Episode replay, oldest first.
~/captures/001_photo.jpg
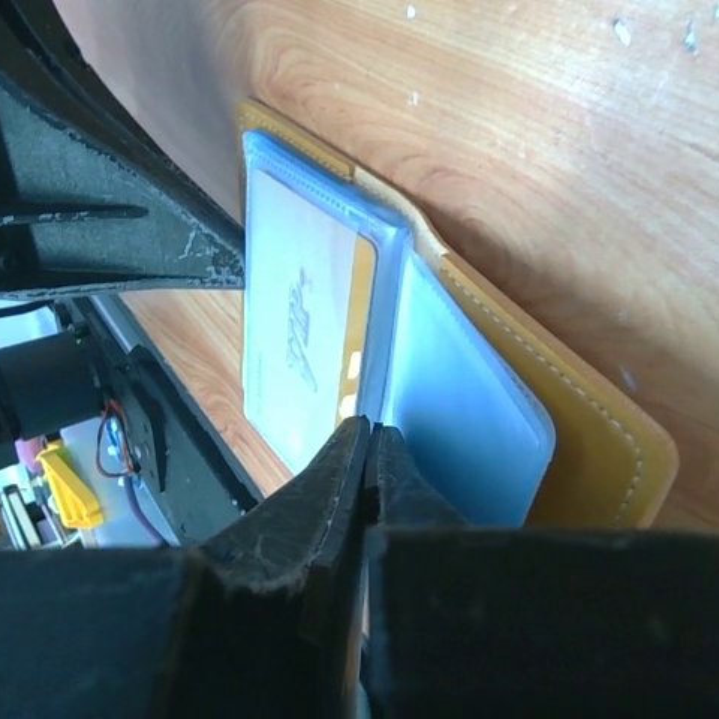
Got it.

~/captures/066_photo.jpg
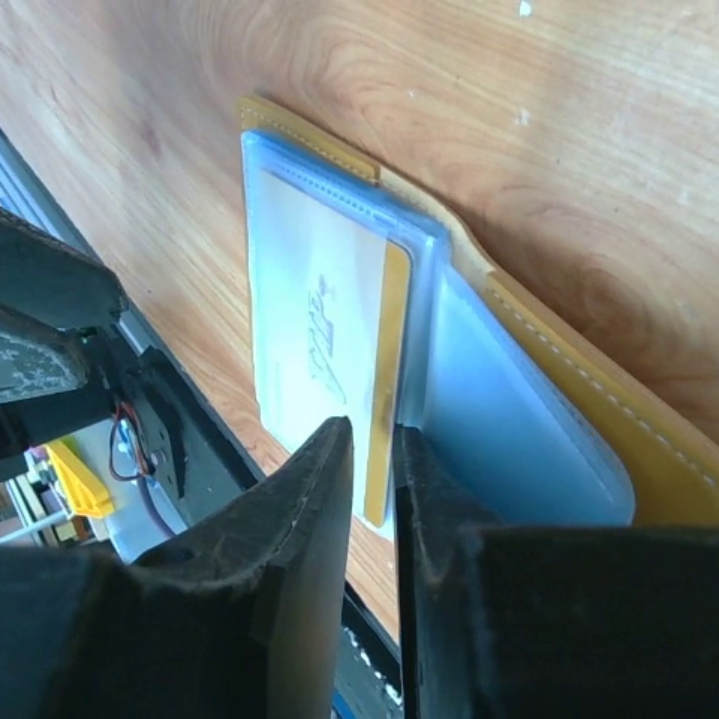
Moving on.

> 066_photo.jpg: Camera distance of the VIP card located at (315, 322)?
Approx. 16.8 centimeters.
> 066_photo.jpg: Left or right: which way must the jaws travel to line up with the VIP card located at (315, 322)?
Left.
